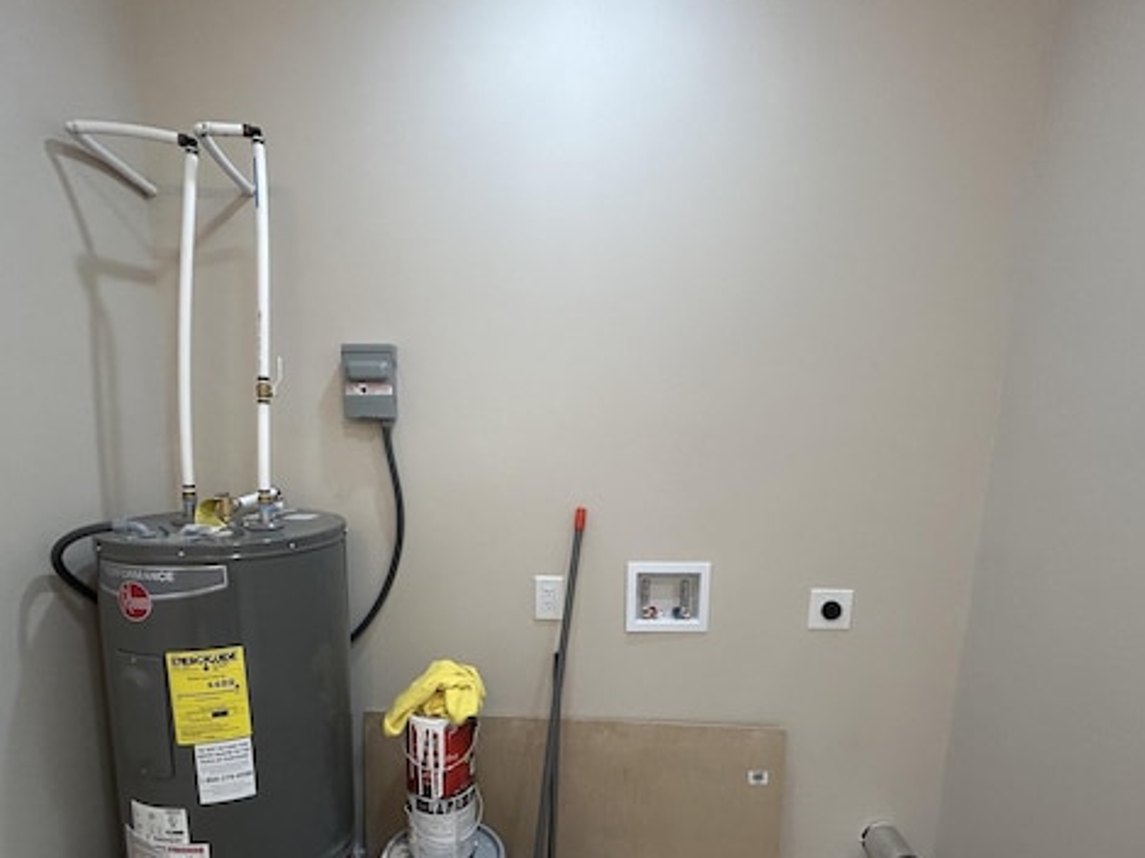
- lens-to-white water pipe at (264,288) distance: 1.56 meters.
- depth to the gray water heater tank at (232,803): 1.39 meters.
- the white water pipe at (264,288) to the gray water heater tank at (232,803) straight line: 1.05 meters.
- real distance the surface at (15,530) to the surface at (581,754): 1.36 meters.
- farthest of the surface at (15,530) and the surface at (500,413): The surface at (500,413).
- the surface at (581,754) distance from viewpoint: 1.90 meters.
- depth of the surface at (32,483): 1.44 meters.
